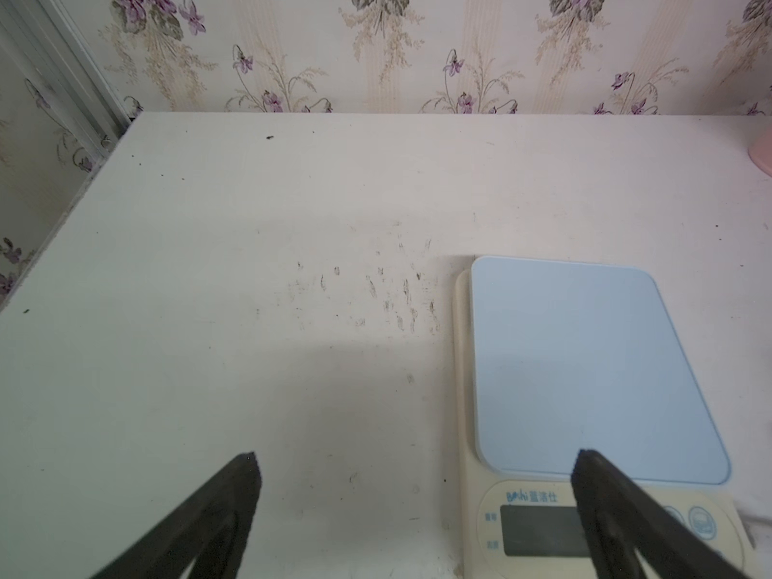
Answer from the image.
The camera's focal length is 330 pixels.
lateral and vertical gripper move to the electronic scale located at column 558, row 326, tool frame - right: 8.4 centimeters, down: 2.2 centimeters
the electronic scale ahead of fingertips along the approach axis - 10.2 centimeters
